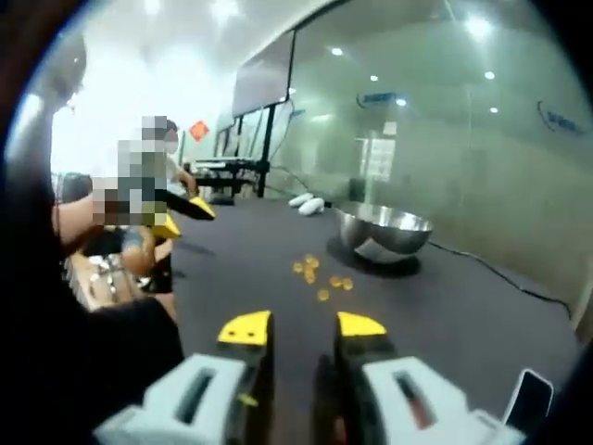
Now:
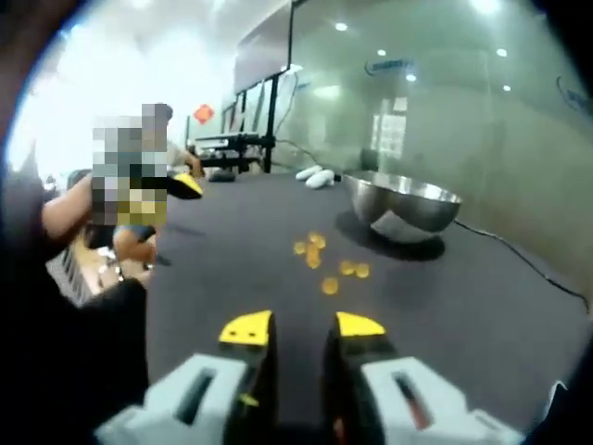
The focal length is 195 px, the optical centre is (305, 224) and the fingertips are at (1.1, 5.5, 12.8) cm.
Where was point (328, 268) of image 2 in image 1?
[321, 282]
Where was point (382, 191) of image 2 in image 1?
[364, 223]
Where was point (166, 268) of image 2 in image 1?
[184, 281]
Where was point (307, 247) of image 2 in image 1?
[304, 266]
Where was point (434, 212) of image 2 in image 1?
[407, 239]
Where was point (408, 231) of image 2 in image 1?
[385, 254]
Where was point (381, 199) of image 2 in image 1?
[363, 229]
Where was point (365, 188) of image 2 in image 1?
[350, 220]
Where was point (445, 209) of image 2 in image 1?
[417, 236]
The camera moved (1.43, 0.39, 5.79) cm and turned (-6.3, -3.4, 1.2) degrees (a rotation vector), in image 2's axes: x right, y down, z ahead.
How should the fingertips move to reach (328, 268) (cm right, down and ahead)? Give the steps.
Same point in image 1: (321, 282)
Lens distortion: small
With the camera's turn undone = (321, 282) rotated by (6.3, 3.4, -1.2) degrees = (333, 259)
Shift in y = 259 − 268 = -9 px, too small to triangulate
Estimated depth ≈ 21.0 cm
Right of the camera = (x − centre x) × depth ÷ focal length = (328 − 305) × 21.0 ÷ 195 = 2.5 cm
Down from the camera = (y − centre y) × depth ÷ focal length = (268 − 224) × 21.0 ÷ 195 = 4.7 cm
From the fingertips = (right, down, depth) − fingertips = (2.5, 4.7, 21.0) − (1.1, 5.5, 12.8) = (1.4, -0.8, 8.2) cm
Would closing now pinch that exact spot? no
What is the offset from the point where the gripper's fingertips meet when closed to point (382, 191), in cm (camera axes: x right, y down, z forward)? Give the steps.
Same point in image 1: (364, 223)
Lens distortion: small
With the camera's turn undone = (364, 223) rotated by (6.3, 3.4, -1.2) degrees = (377, 200)
Shift in y = 200 − 191 = 9 px, too small to triangulate
Estimated depth ≈ 20.9 cm
Right of the camera ≈ 8.8 cm
Down from the camera ≈ -3.8 cm
From the fingertips = (right, down, depth) − fingertips = (8.8, -3.8, 20.9) − (1.1, 5.5, 12.8) = (7.7, -9.3, 8.1) cm
Would closing now pinch that exact spot? no
